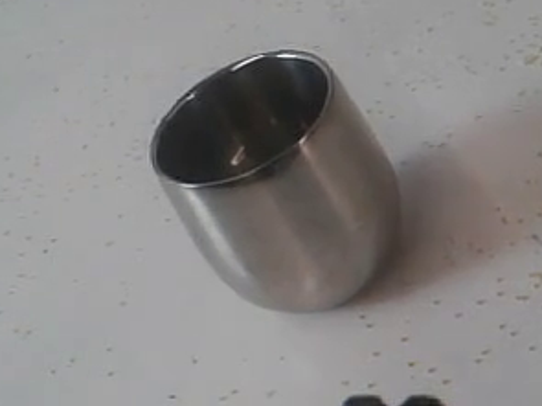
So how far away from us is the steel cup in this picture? 11 inches
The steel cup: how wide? 3 inches
